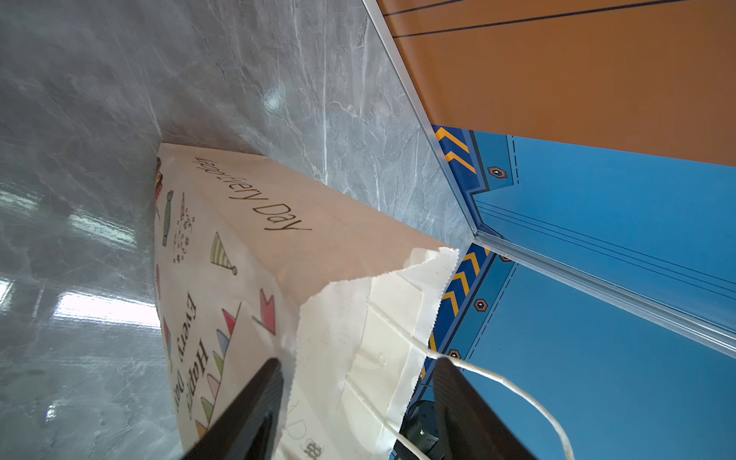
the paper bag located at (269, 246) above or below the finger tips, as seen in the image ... above
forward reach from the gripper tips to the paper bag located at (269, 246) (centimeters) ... 3.7
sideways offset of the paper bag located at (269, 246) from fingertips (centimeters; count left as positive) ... 4.0
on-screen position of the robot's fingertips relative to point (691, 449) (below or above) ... above
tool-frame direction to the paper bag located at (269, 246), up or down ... up
